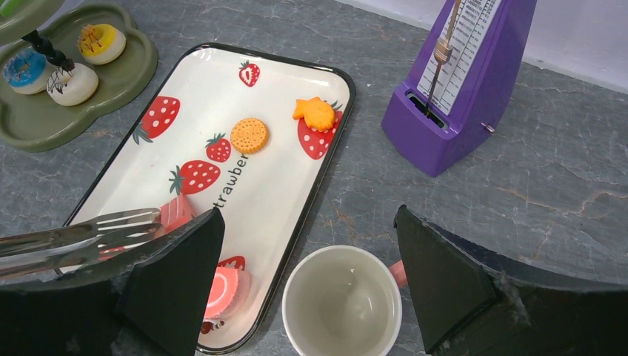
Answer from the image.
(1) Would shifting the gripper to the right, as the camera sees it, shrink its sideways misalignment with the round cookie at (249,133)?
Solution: no
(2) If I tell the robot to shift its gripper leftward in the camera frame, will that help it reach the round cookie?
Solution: yes
